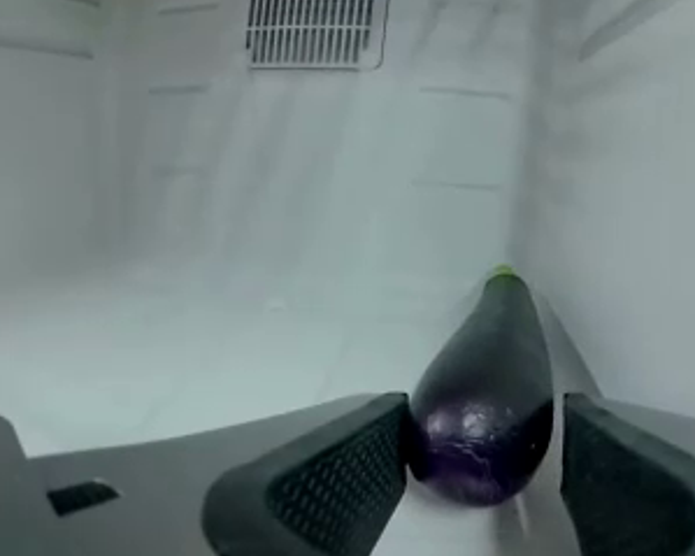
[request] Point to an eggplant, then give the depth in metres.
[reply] (491,378), 0.097 m
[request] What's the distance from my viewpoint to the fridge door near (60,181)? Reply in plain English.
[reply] The camera can't see the fridge door from here.
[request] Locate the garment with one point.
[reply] I can't tell, because I don't see any garment.
